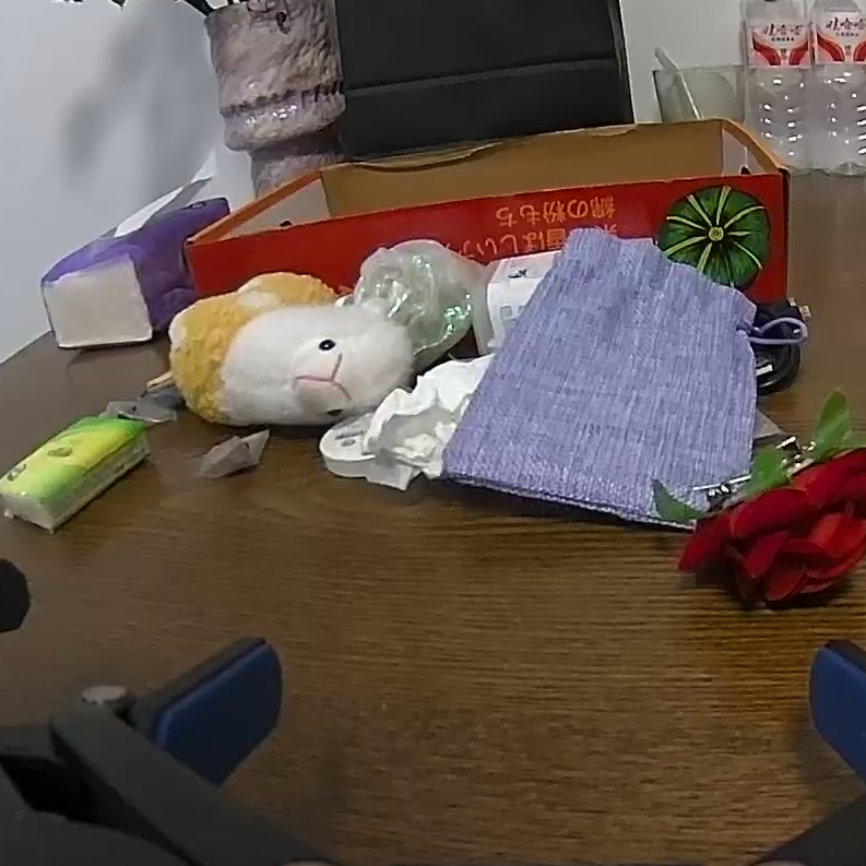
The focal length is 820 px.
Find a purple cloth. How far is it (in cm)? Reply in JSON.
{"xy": [620, 383], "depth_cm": 29.0}
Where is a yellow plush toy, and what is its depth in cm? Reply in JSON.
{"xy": [269, 354], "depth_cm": 32.1}
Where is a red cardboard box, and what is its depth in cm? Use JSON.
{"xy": [694, 187], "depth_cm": 37.7}
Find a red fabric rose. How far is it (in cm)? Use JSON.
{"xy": [796, 536], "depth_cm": 19.4}
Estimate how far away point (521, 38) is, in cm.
63.2
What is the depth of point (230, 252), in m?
0.41
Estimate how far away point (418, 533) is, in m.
0.27
